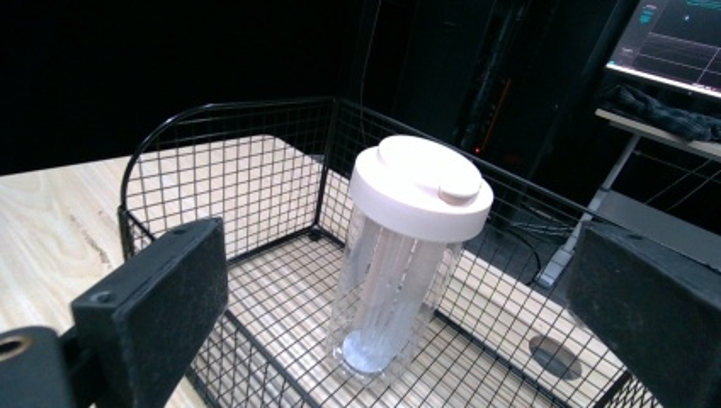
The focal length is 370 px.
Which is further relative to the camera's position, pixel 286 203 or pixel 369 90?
pixel 369 90

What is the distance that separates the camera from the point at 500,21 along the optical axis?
4.781 feet

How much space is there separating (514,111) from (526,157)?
0.197 meters

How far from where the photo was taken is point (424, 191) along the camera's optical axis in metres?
0.193

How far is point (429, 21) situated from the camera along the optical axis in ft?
4.795

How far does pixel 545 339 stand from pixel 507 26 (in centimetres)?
144.5

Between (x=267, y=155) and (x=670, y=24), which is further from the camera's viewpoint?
(x=670, y=24)

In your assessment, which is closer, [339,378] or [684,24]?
[339,378]

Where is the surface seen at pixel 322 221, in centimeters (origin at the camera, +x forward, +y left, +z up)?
(46.6, 4.7, -2.3)

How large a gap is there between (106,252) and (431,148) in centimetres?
32.1

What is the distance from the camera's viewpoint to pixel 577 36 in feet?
4.270

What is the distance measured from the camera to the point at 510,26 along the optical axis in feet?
4.806

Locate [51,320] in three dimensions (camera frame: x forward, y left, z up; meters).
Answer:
(0.280, 0.235, -0.089)

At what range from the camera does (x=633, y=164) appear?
5.252 ft

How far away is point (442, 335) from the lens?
34.5 centimetres

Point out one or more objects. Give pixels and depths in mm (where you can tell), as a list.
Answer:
- container [408, 255]: 210 mm
- basket [220, 170]

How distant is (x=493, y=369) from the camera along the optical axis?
324 mm

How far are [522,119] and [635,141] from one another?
1.542 ft
